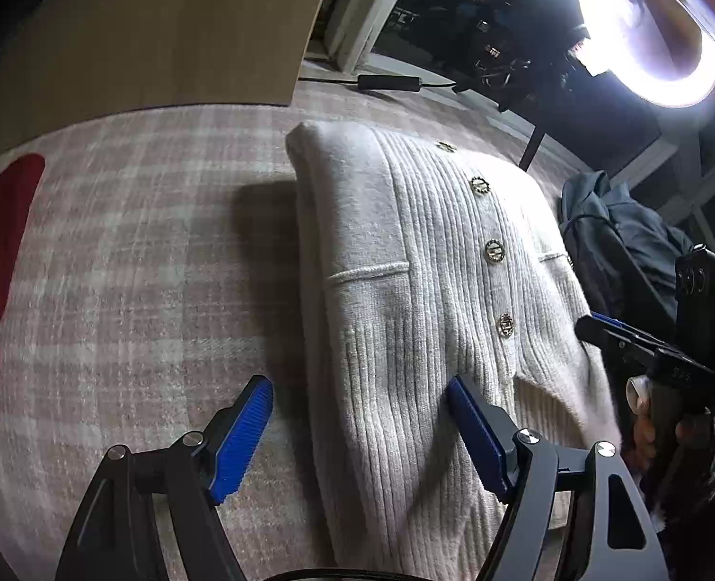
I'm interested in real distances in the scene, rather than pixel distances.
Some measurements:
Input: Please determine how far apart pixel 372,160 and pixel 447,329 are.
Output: About 3.2 inches.
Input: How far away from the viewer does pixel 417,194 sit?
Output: About 4.9 inches.
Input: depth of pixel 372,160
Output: About 4.9 inches.
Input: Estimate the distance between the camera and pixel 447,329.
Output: About 4.4 inches.
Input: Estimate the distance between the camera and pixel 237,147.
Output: About 7.1 inches.
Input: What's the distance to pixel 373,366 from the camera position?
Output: About 4.1 inches.
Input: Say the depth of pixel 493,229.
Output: About 5.3 inches.
